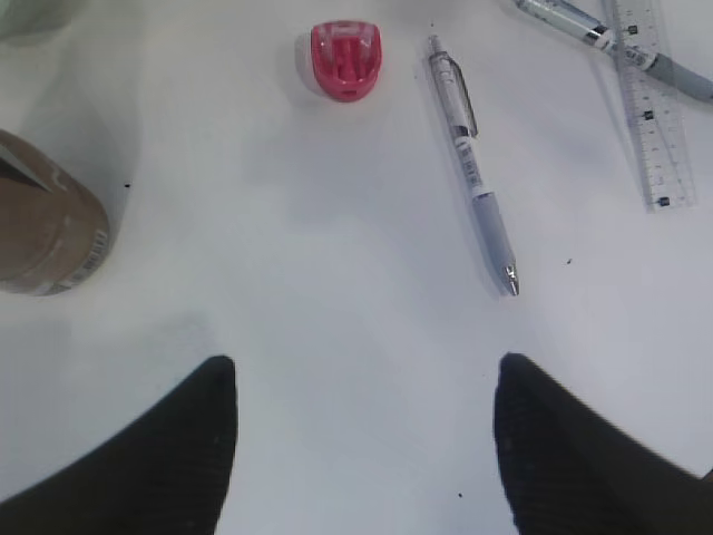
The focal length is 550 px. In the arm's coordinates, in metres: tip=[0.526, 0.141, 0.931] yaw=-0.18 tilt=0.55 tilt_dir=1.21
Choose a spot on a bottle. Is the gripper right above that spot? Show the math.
Bottle: pixel (52, 222)
Spot straight below the gripper: (326, 364)
Offset right in the picture ≈ -0.109 m
Offset up in the picture ≈ 0.055 m
Picture right, in the arm's axes = (cos(yaw), sin(yaw)) = (cos(-0.18), sin(-0.18)) = (0.984, -0.179)
Picture up, in the arm's axes = (-sin(yaw), cos(yaw)) = (0.179, 0.984)
Move = offset right × picture right + offset up × picture up = -0.109 × (0.984, -0.179) + 0.055 × (0.179, 0.984) = (-0.097, 0.074) m
Goal = tip + move = (0.526, 0.141) + (-0.097, 0.074) = (0.429, 0.215) m
Length of the move = √((-0.097)² + 0.074²) = 0.122 m
Lined up (within 0.02 m)? 0.122 ≥ 0.02, so no
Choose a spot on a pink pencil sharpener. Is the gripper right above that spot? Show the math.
Pink pencil sharpener: pixel (345, 45)
Spot straight below the gripper: (326, 364)
Offset right in the picture ≈ 0.005 m
Offset up in the picture ≈ 0.166 m
Picture right, in the arm's axes = (cos(yaw), sin(yaw)) = (cos(-0.18), sin(-0.18)) = (0.984, -0.179)
Picture up, in the arm's axes = (-sin(yaw), cos(yaw)) = (0.179, 0.984)
Move = offset right × picture right + offset up × picture up = 0.005 × (0.984, -0.179) + 0.166 × (0.179, 0.984) = (0.035, 0.162) m
Goal = tip + move = (0.526, 0.141) + (0.035, 0.162) = (0.561, 0.303) m
Length of the move = √(0.035² + 0.162²) = 0.166 m
Lined up (within 0.02 m)? 0.166 ≥ 0.02, so no
